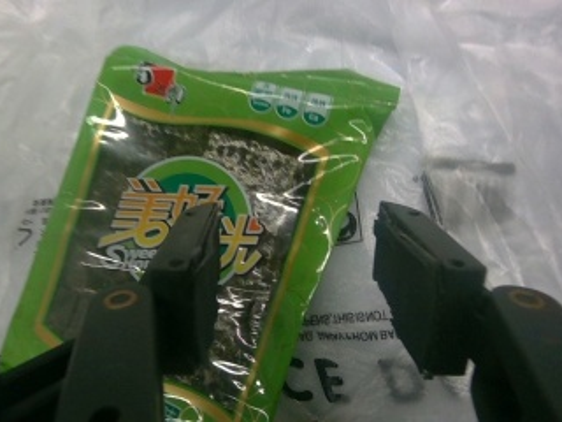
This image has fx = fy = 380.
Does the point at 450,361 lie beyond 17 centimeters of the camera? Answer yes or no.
no
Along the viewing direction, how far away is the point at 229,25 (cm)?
approximately 17 centimeters
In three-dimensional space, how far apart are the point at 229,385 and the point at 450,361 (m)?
approximately 0.07 meters
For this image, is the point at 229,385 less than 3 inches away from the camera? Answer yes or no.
no
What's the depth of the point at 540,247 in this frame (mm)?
approximately 129 millimeters
